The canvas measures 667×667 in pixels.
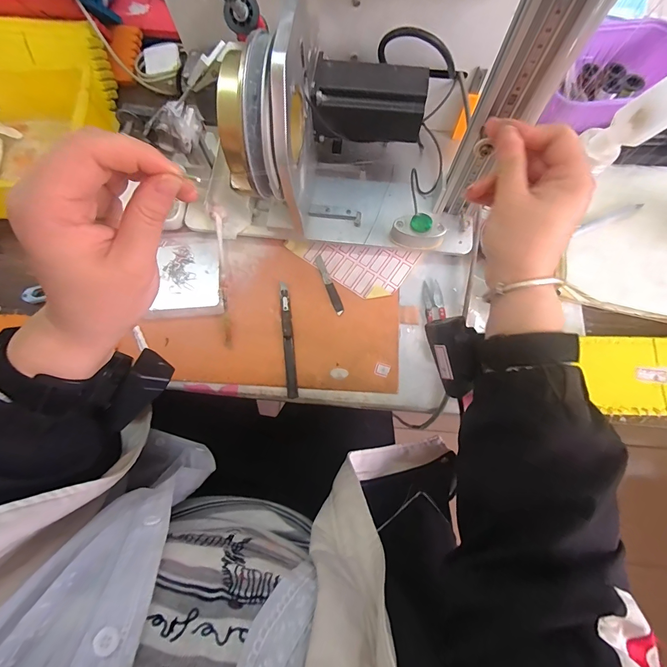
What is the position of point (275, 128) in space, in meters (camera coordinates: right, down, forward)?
(-0.045, -0.159, 0.266)

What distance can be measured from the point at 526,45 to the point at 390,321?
25.5 centimetres

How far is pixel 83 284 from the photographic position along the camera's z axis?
18.6cm

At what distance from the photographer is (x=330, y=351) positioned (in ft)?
1.298

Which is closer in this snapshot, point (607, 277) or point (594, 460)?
point (594, 460)

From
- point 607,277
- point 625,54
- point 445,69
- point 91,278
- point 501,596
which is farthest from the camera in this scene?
point 625,54

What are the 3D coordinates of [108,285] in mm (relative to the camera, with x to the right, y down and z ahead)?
(-126, -27, 192)

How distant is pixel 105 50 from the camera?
0.470 m

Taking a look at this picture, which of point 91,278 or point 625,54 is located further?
point 625,54

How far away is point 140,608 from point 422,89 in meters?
0.470

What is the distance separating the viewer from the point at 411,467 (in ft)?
1.614

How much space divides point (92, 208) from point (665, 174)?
61.0 centimetres

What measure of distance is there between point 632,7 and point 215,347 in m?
0.684

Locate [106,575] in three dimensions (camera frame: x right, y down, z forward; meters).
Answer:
(-0.145, 0.155, 0.219)

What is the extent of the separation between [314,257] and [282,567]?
31.9 cm

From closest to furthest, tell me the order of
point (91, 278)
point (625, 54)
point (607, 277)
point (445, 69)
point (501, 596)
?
1. point (91, 278)
2. point (501, 596)
3. point (445, 69)
4. point (607, 277)
5. point (625, 54)

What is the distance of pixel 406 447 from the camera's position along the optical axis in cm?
51.9

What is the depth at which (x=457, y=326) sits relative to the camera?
0.299 metres

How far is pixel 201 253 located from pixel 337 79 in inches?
9.63

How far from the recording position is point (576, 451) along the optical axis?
0.736 feet

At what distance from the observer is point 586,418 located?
0.236 metres

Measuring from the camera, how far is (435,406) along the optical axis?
381 mm
